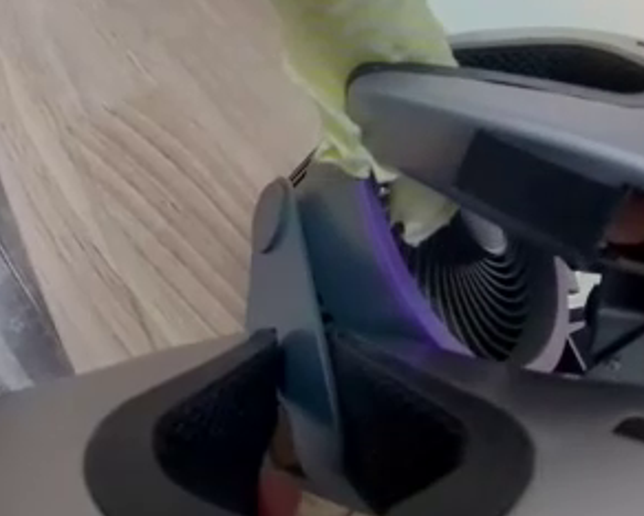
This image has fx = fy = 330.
Of the pair the spot at <371, 353> and the cloth at <358, 25>, the one farther out is the spot at <371, 353>.
The scene depth at the spot at <241, 208> is 17.5 cm.
The spot at <241, 208> and the cloth at <358, 25> are 11.9 cm apart.
Measured from the camera, the closer of the spot at <155, 215> and the spot at <497, 375> is the spot at <497, 375>.
The range from the camera to the spot at <243, 102> is 19.5 cm.
